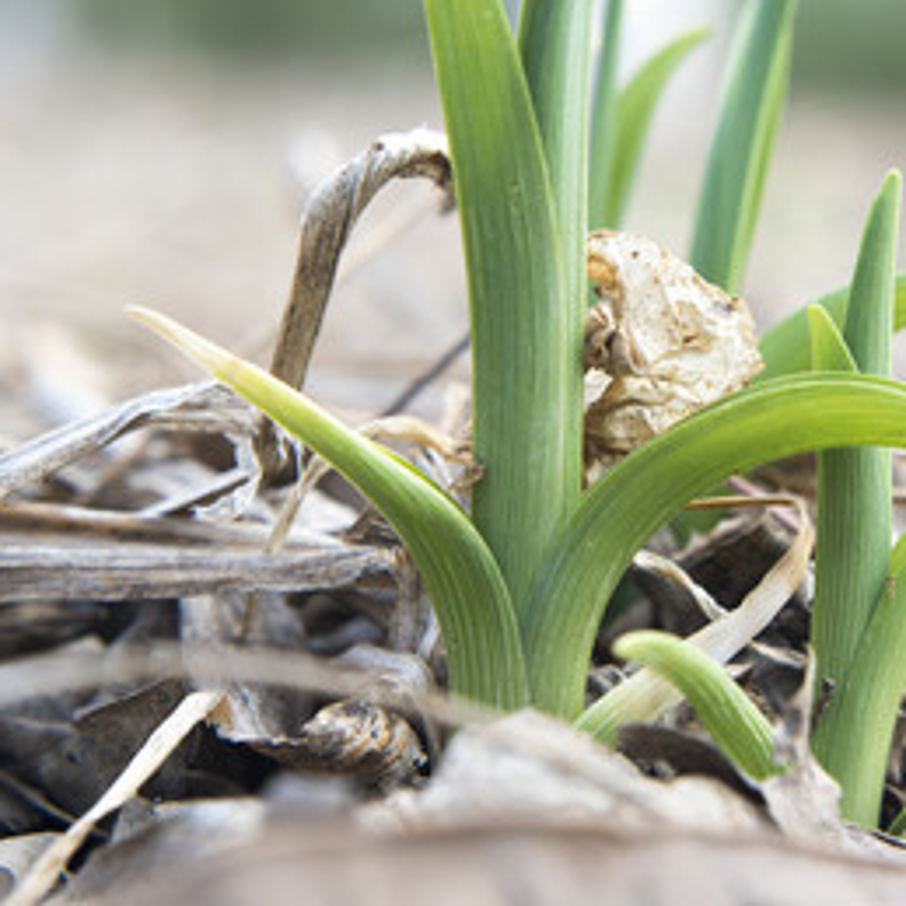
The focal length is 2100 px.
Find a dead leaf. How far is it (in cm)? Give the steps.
Location: (655, 344)
Edges: (638, 446), (666, 250)
Apparent size = √((666 - 638)² + (446 - 250)²) = 198 px
Real size ≈ 2.4 cm
Distance from the camera = focal length · real size / apparent size = 2100 · 2.4 / 198 = 25.5 cm
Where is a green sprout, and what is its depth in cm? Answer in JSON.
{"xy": [536, 316], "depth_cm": 24.2}
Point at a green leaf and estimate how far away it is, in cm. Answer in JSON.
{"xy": [498, 218], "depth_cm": 23.9}
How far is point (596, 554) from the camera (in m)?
0.246
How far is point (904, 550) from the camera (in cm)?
25.2
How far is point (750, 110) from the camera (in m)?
0.294
